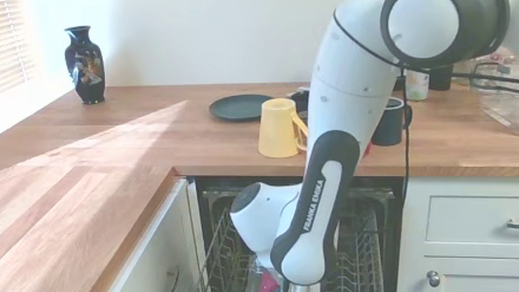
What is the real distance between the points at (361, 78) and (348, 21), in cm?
7.3
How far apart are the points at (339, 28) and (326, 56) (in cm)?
4.1
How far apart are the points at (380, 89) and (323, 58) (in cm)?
8.5
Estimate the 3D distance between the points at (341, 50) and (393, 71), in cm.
7.3
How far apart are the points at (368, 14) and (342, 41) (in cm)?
4.6
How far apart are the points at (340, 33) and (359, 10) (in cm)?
3.7
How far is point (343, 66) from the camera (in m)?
0.601
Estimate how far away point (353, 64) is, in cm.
59.3
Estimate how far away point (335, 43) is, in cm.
60.5
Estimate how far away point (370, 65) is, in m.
0.589
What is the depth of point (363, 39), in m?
0.579
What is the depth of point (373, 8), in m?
0.572
